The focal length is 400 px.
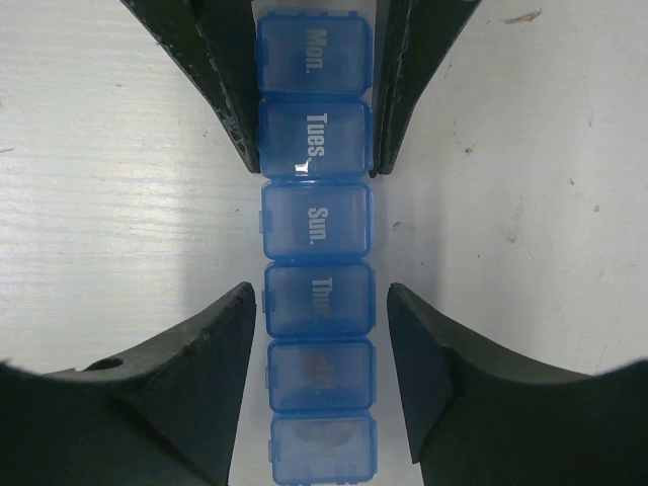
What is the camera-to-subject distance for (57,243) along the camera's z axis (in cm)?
16.0

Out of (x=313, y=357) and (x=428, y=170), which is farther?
(x=428, y=170)

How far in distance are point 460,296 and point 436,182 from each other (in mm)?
50

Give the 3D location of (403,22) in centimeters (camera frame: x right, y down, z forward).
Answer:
(1.7, -5.0, 8.7)

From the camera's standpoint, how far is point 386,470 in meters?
0.178

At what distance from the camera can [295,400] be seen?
0.472 feet

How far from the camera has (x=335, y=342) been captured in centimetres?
14.5

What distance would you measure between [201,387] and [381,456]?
0.123 metres

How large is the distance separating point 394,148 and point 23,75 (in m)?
0.146

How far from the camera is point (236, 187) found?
6.33 inches

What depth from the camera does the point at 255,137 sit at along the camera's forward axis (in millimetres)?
135

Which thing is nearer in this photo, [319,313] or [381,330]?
[319,313]

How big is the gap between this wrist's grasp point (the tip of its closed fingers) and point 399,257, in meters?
0.039

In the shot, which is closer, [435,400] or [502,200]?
[435,400]

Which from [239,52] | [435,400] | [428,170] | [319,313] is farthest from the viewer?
[428,170]

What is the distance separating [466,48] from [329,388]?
0.145 m

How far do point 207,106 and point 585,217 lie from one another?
0.167 meters

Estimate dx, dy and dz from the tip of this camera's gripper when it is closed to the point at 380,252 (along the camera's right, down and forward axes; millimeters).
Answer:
(24, -15, 17)

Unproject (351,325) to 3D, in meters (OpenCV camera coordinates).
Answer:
(0.010, 0.029, 0.145)

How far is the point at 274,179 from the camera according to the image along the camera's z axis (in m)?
0.140

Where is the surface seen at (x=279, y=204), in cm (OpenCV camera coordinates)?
(-1.6, -1.5, 14.0)

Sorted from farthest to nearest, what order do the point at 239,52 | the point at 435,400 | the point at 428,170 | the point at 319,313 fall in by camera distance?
the point at 428,170 → the point at 319,313 → the point at 239,52 → the point at 435,400

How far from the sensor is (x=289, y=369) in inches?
5.63

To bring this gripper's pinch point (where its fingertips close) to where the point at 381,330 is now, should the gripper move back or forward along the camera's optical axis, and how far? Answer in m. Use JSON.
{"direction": "forward", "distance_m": 0.022}

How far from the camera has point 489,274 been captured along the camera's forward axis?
0.170 meters

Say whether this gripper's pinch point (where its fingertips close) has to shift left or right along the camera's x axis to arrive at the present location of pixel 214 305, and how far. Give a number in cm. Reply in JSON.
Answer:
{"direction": "left", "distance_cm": 3.2}

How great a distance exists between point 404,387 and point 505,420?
6.9cm
